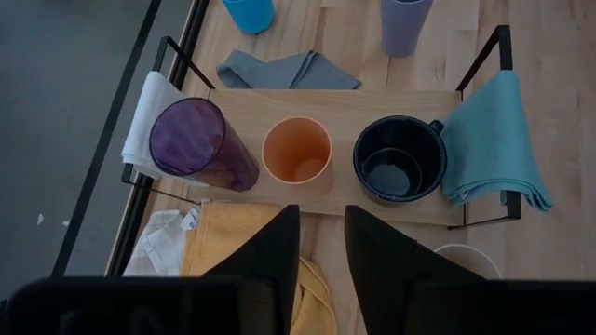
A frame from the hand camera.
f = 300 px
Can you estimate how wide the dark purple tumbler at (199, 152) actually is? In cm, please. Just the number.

8.3

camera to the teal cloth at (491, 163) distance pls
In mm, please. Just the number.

284

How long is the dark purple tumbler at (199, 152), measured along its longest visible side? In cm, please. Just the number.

12.1

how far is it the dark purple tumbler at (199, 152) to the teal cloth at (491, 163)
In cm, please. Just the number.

32.3

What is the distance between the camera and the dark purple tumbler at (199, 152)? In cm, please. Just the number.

38.0

